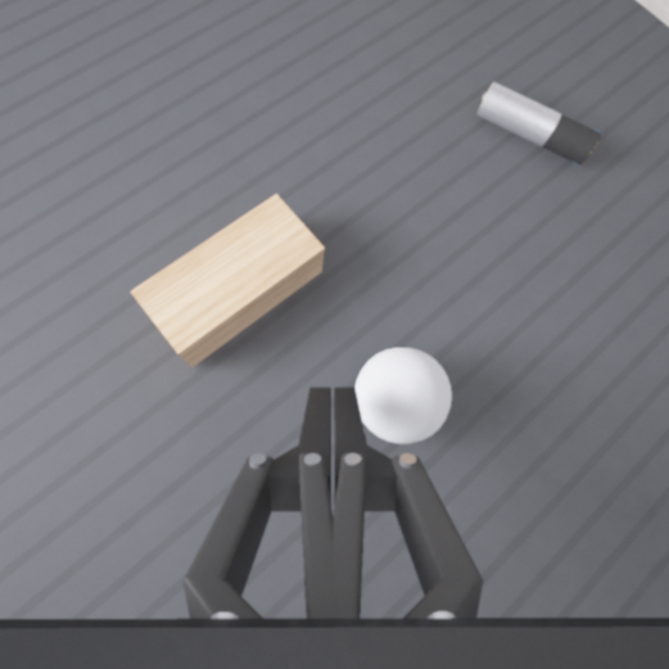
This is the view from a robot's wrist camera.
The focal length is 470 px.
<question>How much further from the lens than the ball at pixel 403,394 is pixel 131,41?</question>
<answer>3.5 inches</answer>
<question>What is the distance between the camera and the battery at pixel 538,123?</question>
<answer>10.0 inches</answer>
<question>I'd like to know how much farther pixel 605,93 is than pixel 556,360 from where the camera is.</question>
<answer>2.0 inches</answer>
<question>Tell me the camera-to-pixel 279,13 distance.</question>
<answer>11.2 inches</answer>
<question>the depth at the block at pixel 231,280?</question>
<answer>8.1 inches</answer>
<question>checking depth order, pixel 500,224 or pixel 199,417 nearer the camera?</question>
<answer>pixel 199,417</answer>
